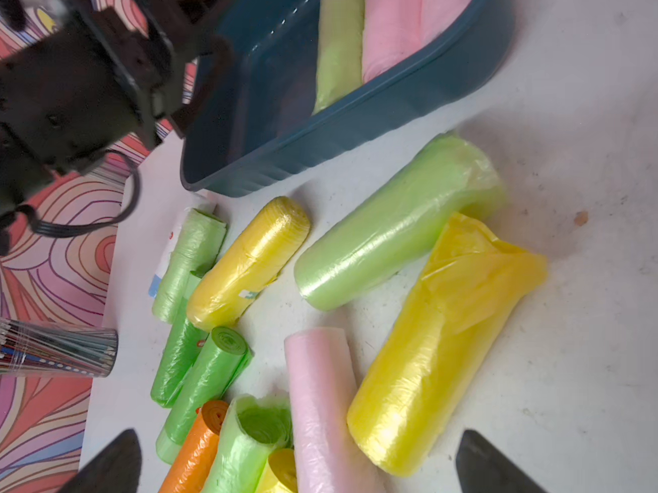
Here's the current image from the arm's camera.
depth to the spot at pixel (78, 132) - 17.6 cm
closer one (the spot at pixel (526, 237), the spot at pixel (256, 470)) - the spot at pixel (526, 237)
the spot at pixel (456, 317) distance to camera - 18.3 cm
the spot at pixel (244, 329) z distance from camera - 36.2 cm
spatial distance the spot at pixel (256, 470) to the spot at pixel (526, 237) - 24.3 cm
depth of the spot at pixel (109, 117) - 18.3 cm
